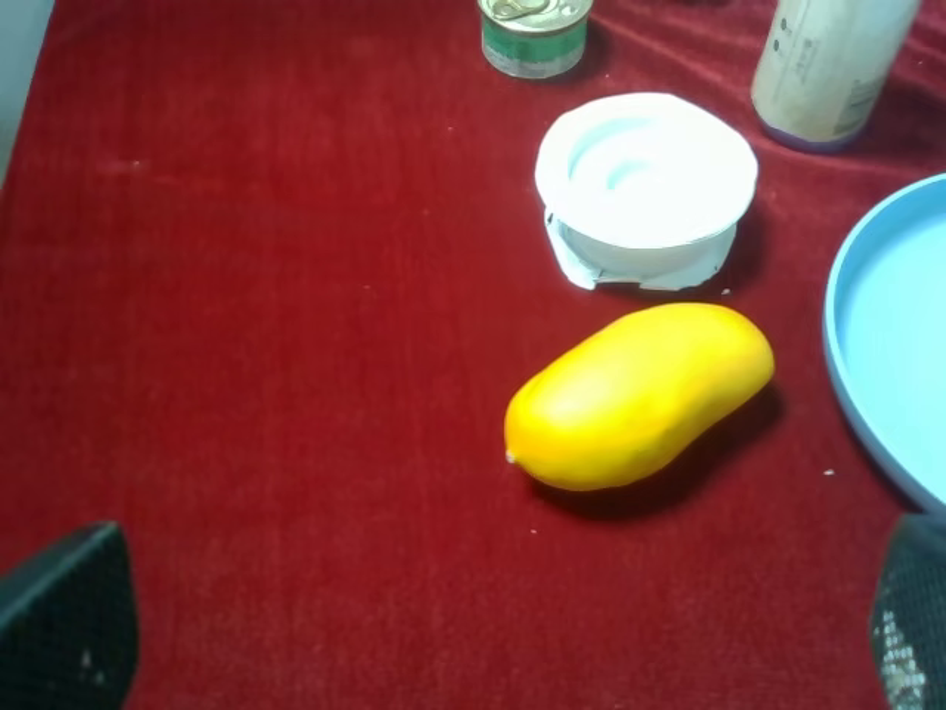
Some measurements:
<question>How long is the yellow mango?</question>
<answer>113 mm</answer>
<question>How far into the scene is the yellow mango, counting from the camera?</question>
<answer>343 mm</answer>
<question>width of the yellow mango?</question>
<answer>57 mm</answer>
